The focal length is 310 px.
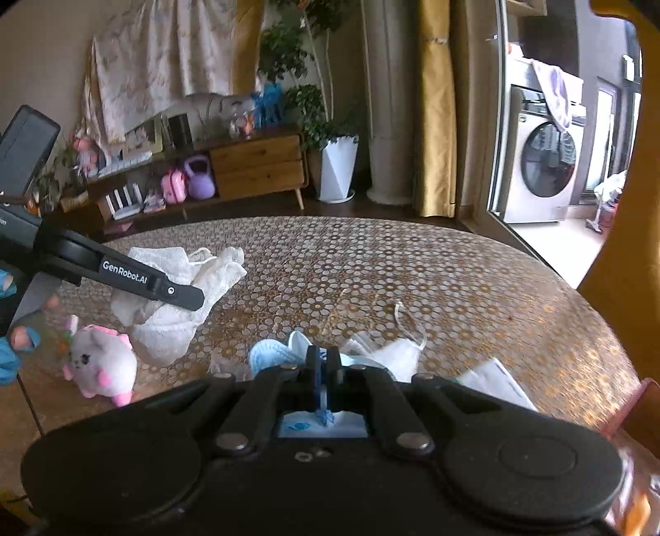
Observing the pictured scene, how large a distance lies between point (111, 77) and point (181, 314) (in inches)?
83.14

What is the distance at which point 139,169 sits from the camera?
1649 mm

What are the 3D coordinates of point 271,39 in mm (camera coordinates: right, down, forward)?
(-272, -1260, 1226)

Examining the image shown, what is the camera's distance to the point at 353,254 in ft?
1.71

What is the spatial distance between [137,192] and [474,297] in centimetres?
207.2

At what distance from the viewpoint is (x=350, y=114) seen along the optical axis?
62.01 inches

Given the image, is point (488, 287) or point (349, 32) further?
point (349, 32)

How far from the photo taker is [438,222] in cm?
155.2

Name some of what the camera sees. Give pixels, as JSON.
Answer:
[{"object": "blue mask", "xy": [268, 357]}]

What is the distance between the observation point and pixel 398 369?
0.947 feet

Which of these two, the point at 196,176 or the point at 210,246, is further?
the point at 196,176

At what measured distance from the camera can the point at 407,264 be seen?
486 mm

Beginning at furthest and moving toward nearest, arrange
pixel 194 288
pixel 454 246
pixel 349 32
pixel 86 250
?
1. pixel 349 32
2. pixel 454 246
3. pixel 194 288
4. pixel 86 250

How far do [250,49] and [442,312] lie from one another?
1.75 metres

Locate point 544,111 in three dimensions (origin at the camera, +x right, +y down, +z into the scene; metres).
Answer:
(1.182, -0.906, 1.141)

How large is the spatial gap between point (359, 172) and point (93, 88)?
191.0 centimetres

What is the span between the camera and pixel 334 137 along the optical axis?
1547 millimetres

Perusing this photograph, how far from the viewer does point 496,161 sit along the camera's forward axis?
126.8 centimetres
